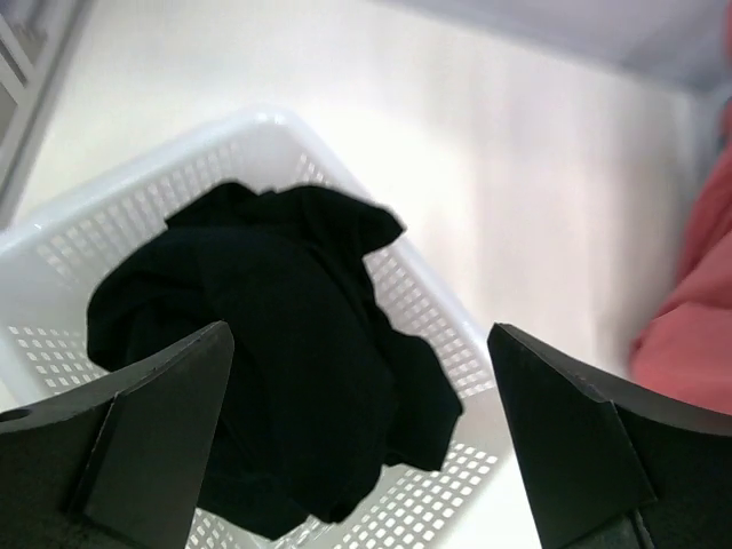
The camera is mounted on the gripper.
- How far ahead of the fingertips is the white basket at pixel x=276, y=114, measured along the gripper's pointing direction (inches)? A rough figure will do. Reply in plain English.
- The approach-axis offset between the TCP and the white basket at pixel x=276, y=114 is 10 in.
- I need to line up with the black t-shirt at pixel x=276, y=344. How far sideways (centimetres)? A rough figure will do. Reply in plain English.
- The sideways correction needed to align the end effector with the black t-shirt at pixel x=276, y=344 is 5 cm left.
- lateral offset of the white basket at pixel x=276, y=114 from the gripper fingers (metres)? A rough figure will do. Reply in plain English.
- The side offset from the fingertips to the white basket at pixel x=276, y=114 works out to 0.08 m left.
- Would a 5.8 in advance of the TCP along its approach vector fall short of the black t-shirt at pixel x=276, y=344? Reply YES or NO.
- NO
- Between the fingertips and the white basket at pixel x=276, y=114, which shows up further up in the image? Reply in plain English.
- The white basket at pixel x=276, y=114 is further up in the image.
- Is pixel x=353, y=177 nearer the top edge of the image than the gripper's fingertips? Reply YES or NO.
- YES.
